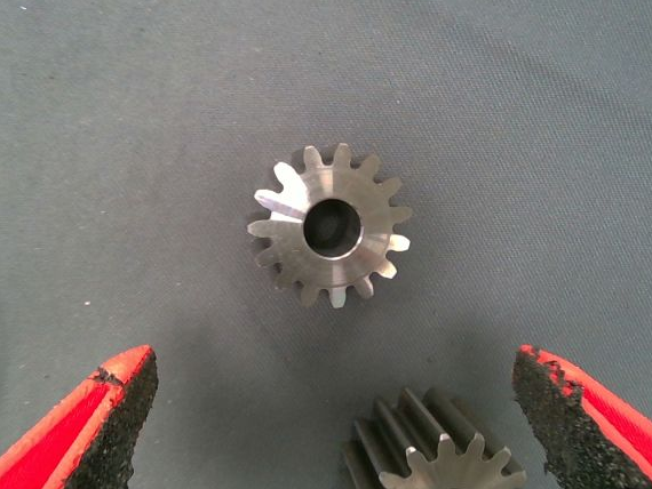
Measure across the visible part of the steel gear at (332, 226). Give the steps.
Real span ≈ 3.8 cm
Endpoints: (276, 164), (373, 272)
Apparent span = √((373 - 276)² + (272 - 164)²) = 145 px
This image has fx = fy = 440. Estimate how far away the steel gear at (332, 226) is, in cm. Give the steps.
Depth = focal length × real span / apparent span = 440 × 3.8 / 145 = 11.5 cm
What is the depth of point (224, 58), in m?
0.13
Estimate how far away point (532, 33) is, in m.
0.14
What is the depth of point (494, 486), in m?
0.12
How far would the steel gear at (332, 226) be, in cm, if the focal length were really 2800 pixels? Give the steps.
Depth = focal length × real span / apparent span = 2800 × 3.8 / 145 = 73.4 cm
